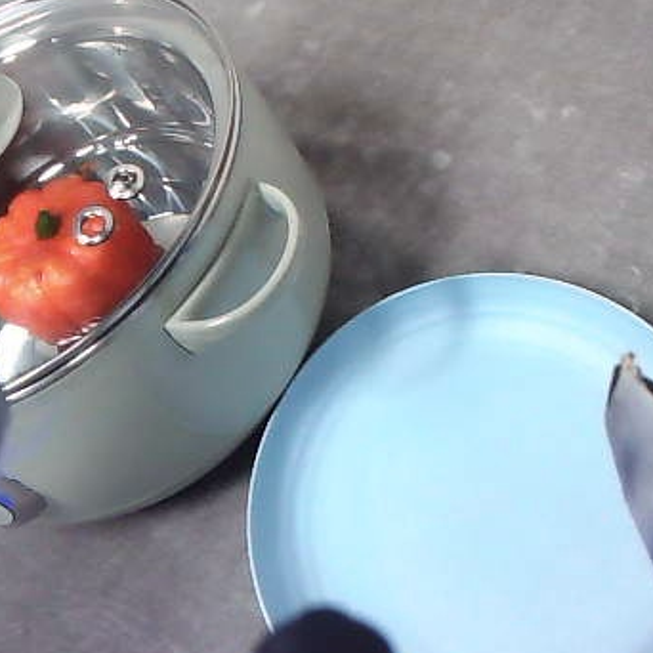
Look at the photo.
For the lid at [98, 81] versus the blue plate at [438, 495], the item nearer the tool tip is the blue plate.
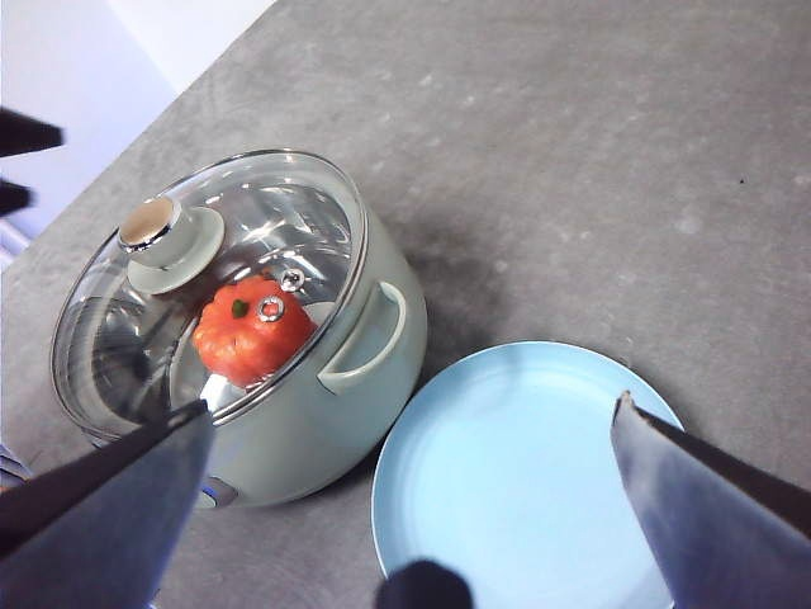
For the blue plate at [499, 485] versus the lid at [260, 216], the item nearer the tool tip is the blue plate.
